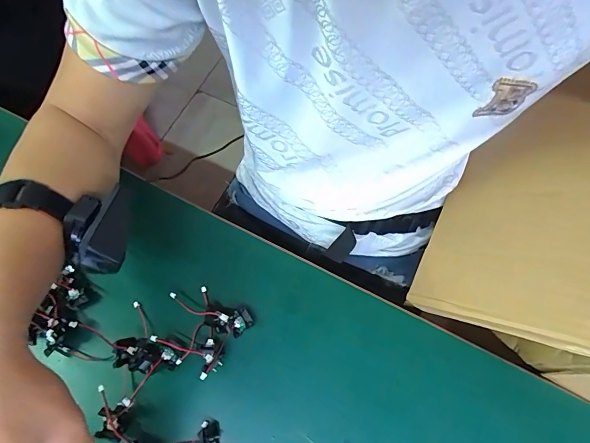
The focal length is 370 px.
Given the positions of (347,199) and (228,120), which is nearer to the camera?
(347,199)

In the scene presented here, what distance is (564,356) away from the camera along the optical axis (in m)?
0.32

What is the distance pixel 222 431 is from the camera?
0.32m

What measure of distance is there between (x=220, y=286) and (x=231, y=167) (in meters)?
0.90

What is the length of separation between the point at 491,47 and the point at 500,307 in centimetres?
21.7

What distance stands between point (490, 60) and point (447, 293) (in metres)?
0.22

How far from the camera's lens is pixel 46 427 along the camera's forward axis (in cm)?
19.6

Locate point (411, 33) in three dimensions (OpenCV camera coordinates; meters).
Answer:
(0.076, -0.124, 0.242)

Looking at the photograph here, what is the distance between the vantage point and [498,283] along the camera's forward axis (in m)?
0.34

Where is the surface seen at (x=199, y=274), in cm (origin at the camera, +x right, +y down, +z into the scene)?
(-9.5, 5.3, 36.8)

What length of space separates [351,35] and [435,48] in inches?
2.31

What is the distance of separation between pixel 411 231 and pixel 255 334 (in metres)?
0.25

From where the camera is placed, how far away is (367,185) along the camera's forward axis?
0.41 metres

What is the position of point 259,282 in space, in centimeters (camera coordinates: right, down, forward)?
(-3.6, 6.1, 36.8)

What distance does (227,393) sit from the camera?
0.33 metres

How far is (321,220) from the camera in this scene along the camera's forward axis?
0.47m

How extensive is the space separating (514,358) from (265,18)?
0.40 m

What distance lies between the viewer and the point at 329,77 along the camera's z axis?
0.933 feet

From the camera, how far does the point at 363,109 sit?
0.31m

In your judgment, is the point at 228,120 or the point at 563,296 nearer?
the point at 563,296

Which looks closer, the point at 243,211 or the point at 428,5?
the point at 428,5

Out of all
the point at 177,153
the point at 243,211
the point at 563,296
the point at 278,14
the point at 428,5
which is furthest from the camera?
the point at 177,153

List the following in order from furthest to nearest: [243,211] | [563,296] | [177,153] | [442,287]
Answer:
[177,153] > [243,211] > [442,287] > [563,296]
